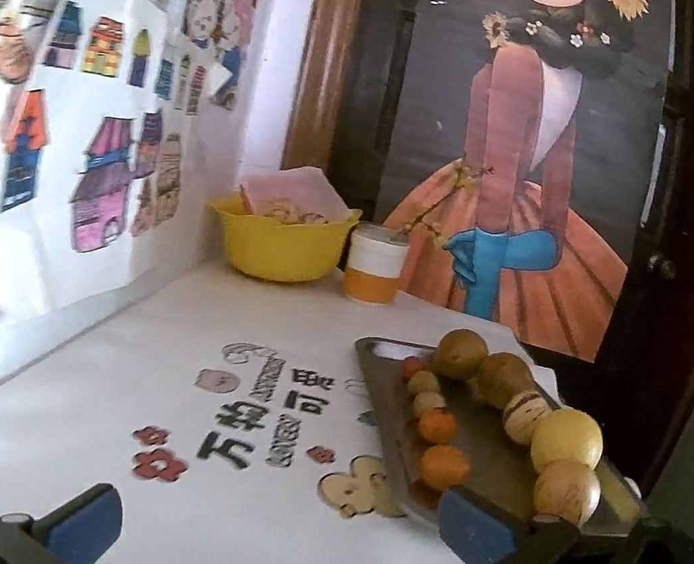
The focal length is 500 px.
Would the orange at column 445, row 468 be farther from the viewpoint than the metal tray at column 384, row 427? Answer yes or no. no
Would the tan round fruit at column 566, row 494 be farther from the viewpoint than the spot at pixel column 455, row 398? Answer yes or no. no
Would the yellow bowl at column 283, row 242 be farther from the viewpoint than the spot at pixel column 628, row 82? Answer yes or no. no
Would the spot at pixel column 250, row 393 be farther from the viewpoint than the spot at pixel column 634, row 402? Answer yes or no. no
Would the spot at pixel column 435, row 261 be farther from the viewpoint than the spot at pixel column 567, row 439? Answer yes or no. yes
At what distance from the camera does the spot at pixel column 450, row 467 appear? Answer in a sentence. The spot at pixel column 450, row 467 appears at a camera distance of 29.2cm.
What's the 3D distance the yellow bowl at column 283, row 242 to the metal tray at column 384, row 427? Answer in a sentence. The yellow bowl at column 283, row 242 and the metal tray at column 384, row 427 sit about 35.7cm from each other.
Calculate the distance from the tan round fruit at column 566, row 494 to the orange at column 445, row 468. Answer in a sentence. The direct distance between the tan round fruit at column 566, row 494 and the orange at column 445, row 468 works out to 8.2cm.
